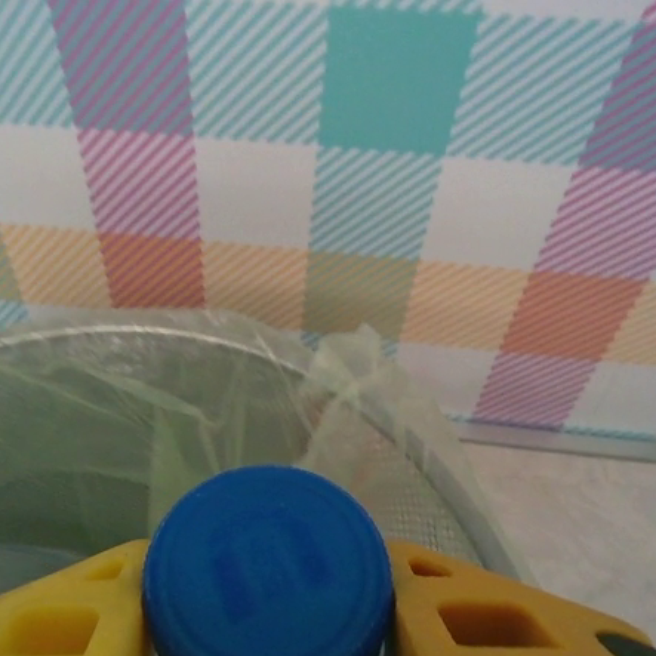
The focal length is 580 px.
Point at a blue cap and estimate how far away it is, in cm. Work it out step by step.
Pixel: (268, 596)
Endpoints: (142, 588), (391, 588)
Size in pixels = 391 - 142 = 249 px
Physical size: about 3.1 cm
Distance from the camera = focal length * physical size / size in pixels = 580 * 3.1 / 249 = 7.2 cm
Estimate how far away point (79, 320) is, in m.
0.23
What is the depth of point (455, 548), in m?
0.17
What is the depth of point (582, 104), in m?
0.36
